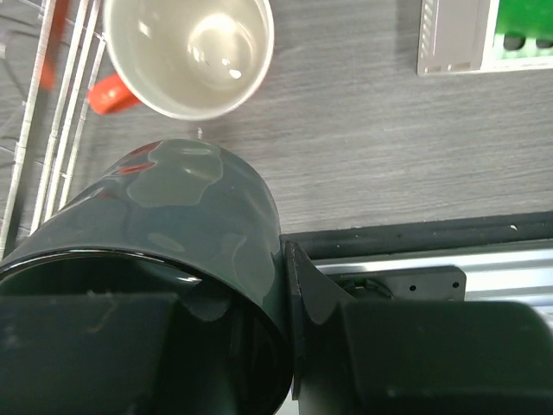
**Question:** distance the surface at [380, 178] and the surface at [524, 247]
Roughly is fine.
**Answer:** Roughly 15 centimeters.

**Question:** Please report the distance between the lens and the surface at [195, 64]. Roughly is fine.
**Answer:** The surface at [195, 64] sits about 26 centimeters away.

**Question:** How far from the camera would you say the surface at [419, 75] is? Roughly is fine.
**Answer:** Estimated at 26 centimeters.

